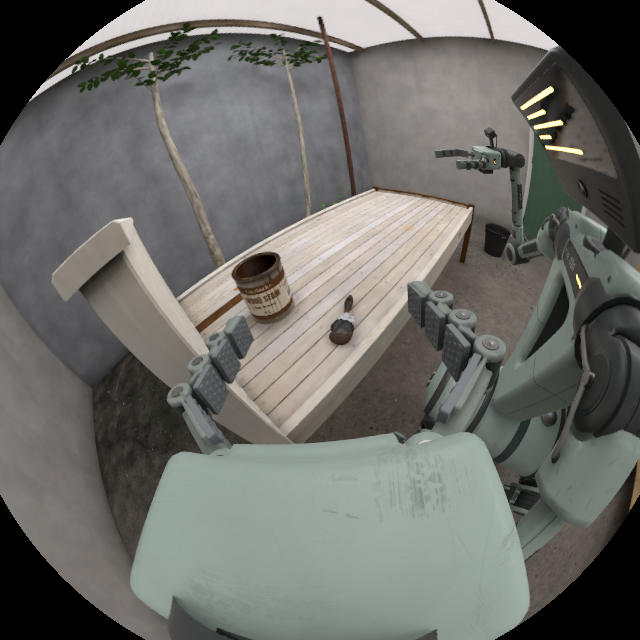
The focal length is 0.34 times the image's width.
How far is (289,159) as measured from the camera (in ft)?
6.65

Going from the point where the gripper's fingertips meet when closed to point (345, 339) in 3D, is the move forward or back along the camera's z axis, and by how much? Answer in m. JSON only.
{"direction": "forward", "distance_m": 0.466}

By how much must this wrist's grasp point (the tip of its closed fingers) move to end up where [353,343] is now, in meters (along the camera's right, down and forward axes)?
(0.092, 0.072, 0.473)

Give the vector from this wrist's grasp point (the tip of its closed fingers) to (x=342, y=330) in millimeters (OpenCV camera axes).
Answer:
(61, 35, 482)

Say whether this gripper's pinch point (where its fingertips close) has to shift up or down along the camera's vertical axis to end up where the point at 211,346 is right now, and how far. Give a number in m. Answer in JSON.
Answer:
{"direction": "down", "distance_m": 0.021}

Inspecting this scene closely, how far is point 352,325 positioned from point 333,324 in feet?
0.19

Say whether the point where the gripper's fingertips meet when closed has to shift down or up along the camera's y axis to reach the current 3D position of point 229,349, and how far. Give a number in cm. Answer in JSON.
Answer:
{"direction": "down", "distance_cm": 2.3}

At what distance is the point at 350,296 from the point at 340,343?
0.641ft

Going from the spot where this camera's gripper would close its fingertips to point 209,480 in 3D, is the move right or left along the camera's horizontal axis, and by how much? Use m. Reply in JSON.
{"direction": "left", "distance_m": 0.029}

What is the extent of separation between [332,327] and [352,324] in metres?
0.06

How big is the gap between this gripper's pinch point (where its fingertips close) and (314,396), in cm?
40.1

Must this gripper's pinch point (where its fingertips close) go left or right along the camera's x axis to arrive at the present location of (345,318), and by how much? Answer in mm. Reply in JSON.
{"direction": "right", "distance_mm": 74}

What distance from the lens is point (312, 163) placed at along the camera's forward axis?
2.26 m

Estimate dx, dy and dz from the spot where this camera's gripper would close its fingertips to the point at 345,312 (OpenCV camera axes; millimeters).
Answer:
(76, -19, 537)

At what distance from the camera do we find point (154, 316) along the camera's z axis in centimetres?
14.8

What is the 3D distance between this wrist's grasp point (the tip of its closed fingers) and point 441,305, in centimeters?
7.6

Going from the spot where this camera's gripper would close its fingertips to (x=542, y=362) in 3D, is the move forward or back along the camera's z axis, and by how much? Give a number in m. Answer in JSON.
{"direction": "forward", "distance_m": 0.052}

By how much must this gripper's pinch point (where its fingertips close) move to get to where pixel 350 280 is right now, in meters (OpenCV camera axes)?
(0.114, -0.148, 0.684)

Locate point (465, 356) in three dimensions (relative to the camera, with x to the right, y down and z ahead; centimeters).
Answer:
(6.1, 1.5, 7.7)

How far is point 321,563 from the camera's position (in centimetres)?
2.0
